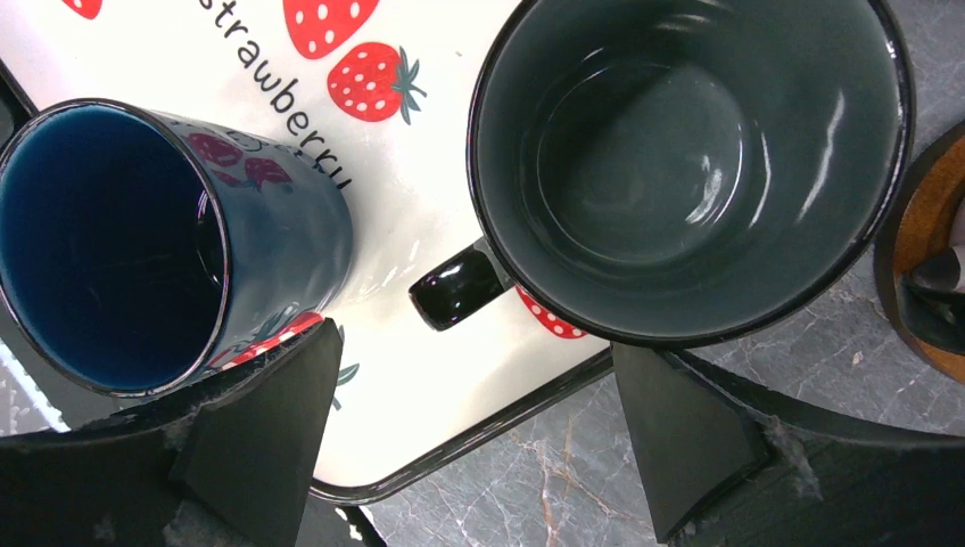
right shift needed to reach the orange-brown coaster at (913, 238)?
Yep.

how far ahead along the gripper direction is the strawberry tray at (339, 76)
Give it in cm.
About 11.6 centimetres, forward only.

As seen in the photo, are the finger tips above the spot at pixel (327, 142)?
Nope.

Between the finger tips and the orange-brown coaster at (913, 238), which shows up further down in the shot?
In the shot, the finger tips appear further down.

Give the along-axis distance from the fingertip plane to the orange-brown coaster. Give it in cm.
The orange-brown coaster: 3.2 centimetres.

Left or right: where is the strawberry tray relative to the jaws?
For the strawberry tray, it's left.

